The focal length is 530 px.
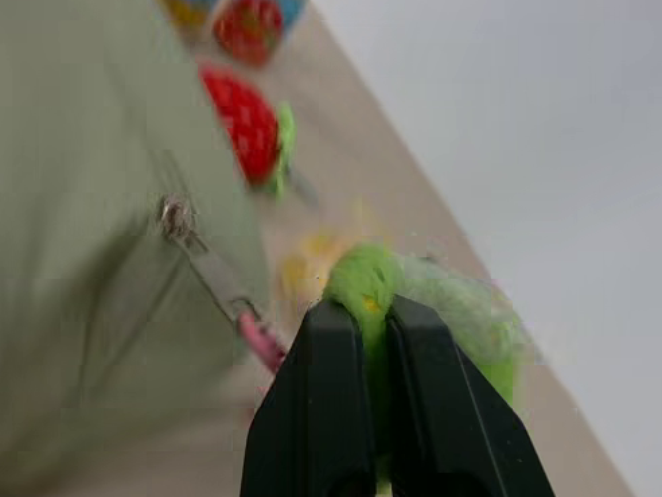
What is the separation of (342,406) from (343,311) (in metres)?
0.022

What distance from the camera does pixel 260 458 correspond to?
63mm

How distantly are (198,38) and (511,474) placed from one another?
473mm

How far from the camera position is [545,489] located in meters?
0.061

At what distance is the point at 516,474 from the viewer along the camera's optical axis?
0.061 metres

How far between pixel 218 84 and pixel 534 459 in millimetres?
352

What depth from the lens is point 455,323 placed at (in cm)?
11.6

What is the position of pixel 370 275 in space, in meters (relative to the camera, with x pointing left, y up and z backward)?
(-0.007, -0.004, -0.088)

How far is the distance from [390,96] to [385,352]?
0.622 meters

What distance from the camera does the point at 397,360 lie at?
3.00 inches

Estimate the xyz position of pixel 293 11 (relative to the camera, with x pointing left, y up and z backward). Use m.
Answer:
(0.035, 0.225, -0.506)

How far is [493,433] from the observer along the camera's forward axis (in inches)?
2.57

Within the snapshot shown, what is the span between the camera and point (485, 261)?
619 mm

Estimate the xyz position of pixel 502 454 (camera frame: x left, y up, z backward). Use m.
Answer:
(-0.020, -0.024, -0.063)

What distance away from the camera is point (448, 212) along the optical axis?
0.642 m

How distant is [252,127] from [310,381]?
32.4cm

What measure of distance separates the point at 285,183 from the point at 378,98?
30.5 cm

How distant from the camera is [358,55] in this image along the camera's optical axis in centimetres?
68.6
